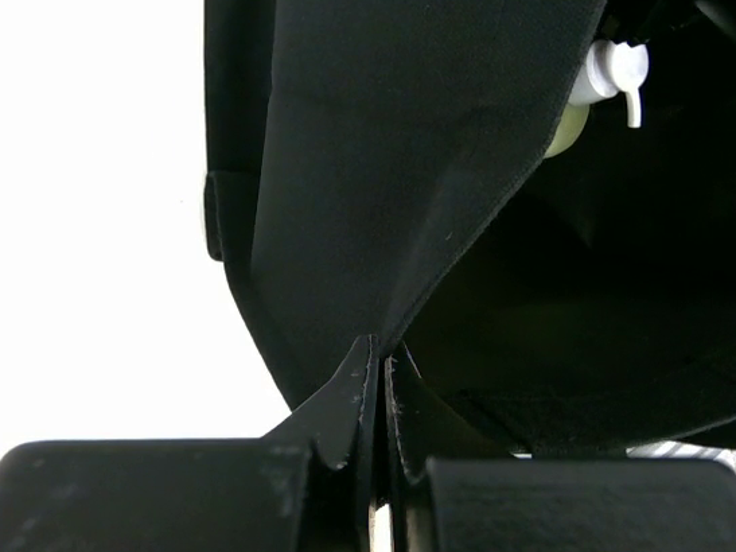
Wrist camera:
- please estimate depth for the black fabric at pixel (396,133)
Answer in inches. A rough figure will do.
- approximately 6 inches
- Looking from the camera, how much further away is the spot at pixel (320,209) than the spot at pixel (381,269) in inches? A rough figure will do.
- approximately 1 inch
- Farther one, the spot at pixel (7,100) or the spot at pixel (427,198)?
- the spot at pixel (7,100)
- How far back from the spot at pixel (38,533) is the spot at pixel (499,143) along the optical axis in inches? A rough figure will do.
- approximately 4 inches
- Tell me the distance between the camera and the spot at pixel (128,218). Answer in inches. A rough figure will do.
- approximately 12 inches
- Distance from the spot at pixel (320,209) to the black fabric at pixel (396,133) in inches? A rough figure will do.
- approximately 2 inches
